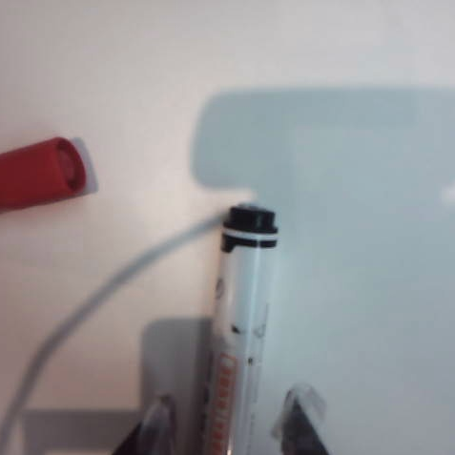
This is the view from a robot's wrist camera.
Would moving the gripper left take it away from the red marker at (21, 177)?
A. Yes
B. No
B. No
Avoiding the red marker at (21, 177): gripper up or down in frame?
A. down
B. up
A. down
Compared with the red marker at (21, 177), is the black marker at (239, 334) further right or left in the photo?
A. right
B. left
A. right
